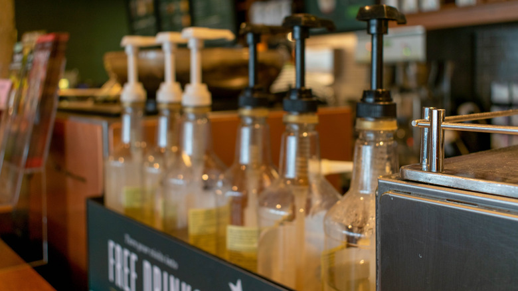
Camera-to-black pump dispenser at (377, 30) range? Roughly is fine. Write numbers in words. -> Eighty centimetres.
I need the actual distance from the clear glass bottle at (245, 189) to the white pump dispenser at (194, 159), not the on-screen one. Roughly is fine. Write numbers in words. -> Twelve centimetres.
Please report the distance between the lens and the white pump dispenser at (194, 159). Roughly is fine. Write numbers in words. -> One hundred seven centimetres.
